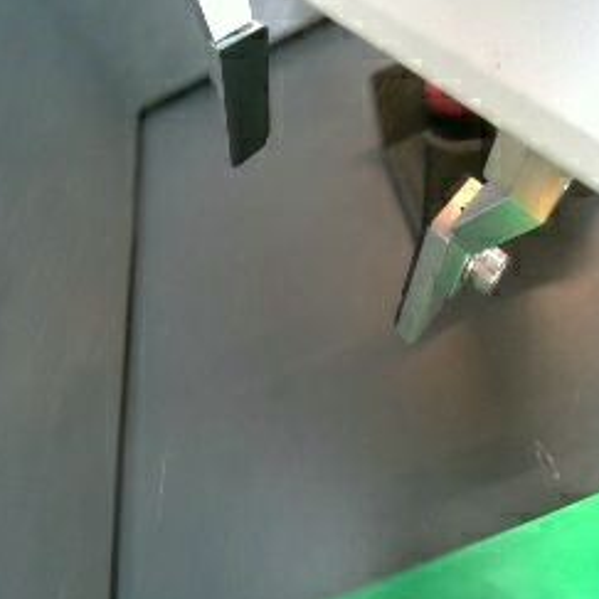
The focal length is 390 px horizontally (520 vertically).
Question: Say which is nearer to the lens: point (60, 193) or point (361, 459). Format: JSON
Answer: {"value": "point (361, 459)"}

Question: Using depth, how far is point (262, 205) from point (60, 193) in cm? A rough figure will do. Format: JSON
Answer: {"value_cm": 15}

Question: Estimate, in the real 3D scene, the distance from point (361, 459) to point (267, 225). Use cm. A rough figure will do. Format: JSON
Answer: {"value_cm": 15}

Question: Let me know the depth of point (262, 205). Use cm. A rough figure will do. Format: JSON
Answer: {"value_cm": 30}

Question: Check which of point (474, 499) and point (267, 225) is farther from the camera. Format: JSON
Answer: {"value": "point (267, 225)"}

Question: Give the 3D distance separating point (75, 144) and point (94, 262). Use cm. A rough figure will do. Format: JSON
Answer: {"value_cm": 9}

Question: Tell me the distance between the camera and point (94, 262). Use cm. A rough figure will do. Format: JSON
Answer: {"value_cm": 28}

